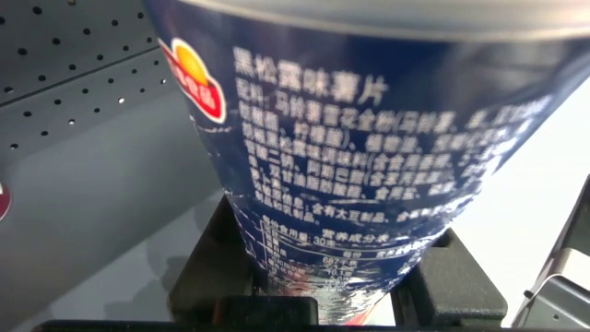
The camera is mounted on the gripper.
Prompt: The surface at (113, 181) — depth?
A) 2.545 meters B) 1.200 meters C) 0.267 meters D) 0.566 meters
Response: C

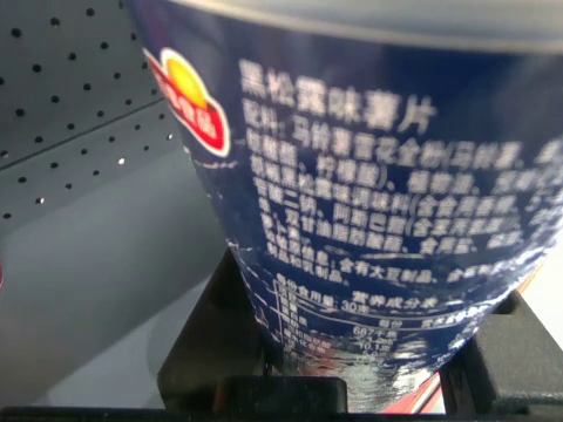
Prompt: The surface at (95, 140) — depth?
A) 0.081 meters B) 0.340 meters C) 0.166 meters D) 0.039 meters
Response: B

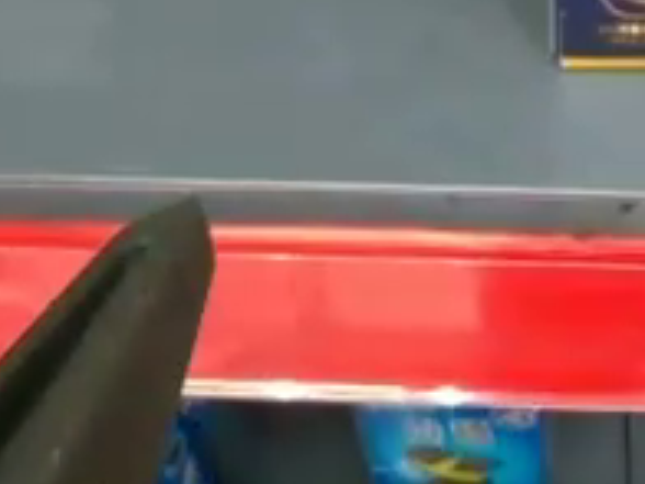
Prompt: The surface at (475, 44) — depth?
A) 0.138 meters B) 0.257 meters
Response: B

